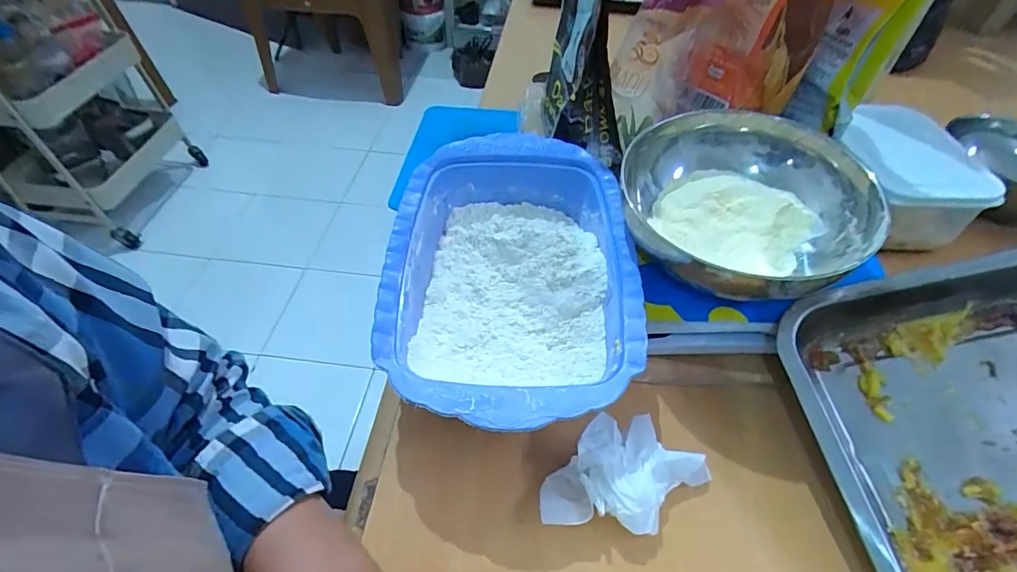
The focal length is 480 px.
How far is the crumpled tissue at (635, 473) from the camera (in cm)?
29.3
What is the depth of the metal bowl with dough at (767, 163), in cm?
35.2
